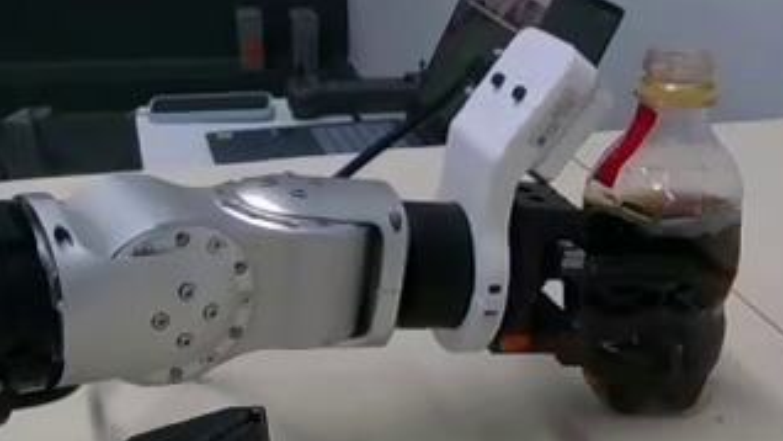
The estimated length of the bottle at (666, 195) is 14.7 centimetres.
The camera depth at the bottle at (666, 195) is 37.4 centimetres.
